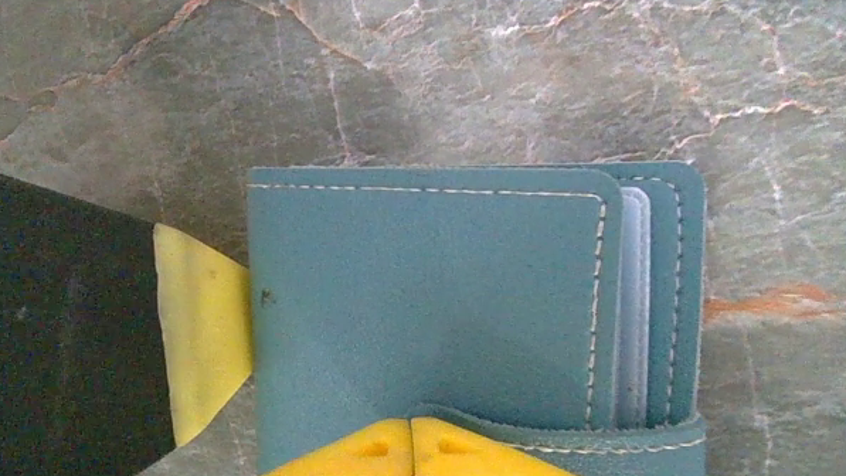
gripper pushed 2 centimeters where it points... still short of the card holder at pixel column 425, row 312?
No.
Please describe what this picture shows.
The picture shows a blue-green wallet or card holder with pale stitching on a veined grey surface, with yellow gripper tips at the bottom edge and a black and yellow object at the left.
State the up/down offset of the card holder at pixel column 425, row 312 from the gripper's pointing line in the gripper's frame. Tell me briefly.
Target offset 2.1 centimeters up.
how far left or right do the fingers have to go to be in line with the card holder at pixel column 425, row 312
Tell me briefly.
Close to 0.1 centimeters to the right.
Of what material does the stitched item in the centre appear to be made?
Leather or a leather-like material.
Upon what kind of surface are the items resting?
A grey, stone-like surface with reddish-brown veins.
